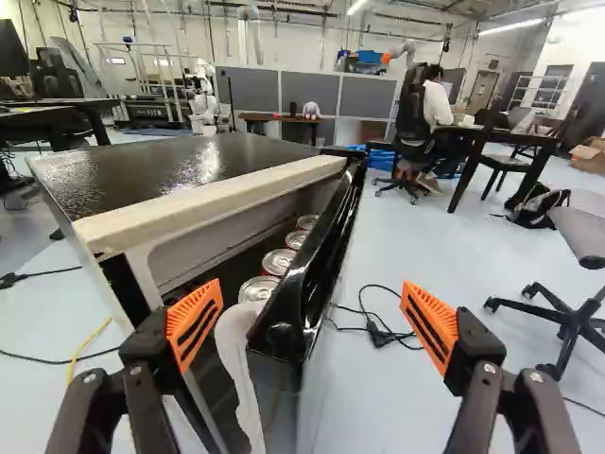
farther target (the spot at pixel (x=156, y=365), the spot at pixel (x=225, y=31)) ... The spot at pixel (x=225, y=31).
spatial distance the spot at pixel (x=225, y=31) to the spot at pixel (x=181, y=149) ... 744.5 centimetres.
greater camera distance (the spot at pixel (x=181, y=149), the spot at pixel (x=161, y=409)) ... The spot at pixel (x=181, y=149).
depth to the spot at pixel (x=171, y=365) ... 11.7 centimetres.
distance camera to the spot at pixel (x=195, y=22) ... 536.2 centimetres.
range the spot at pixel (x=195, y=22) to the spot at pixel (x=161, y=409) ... 795.9 centimetres.
